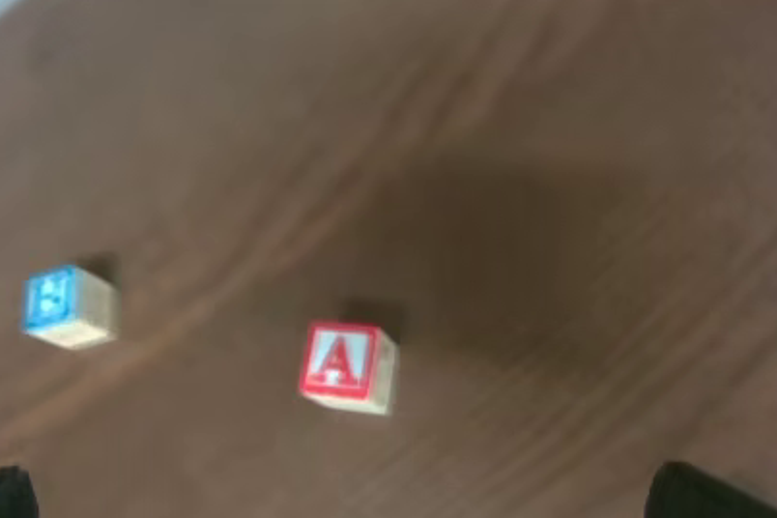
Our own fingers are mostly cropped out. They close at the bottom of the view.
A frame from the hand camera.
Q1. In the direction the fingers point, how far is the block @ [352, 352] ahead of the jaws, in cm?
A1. Around 14.2 cm

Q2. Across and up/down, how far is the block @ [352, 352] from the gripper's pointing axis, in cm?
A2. 0.7 cm to the right, 5.5 cm down

